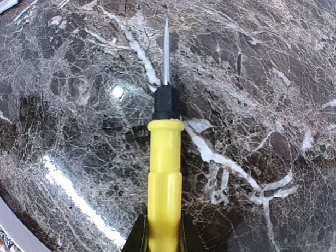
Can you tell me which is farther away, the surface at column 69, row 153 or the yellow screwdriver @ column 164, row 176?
the surface at column 69, row 153
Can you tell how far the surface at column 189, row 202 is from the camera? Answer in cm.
approx. 9.9 centimetres
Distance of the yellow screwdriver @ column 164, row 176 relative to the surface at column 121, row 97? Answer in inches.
approx. 2.2 inches
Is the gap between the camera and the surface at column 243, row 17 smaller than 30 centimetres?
yes
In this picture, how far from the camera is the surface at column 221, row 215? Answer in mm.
approx. 96 millimetres
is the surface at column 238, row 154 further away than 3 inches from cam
yes
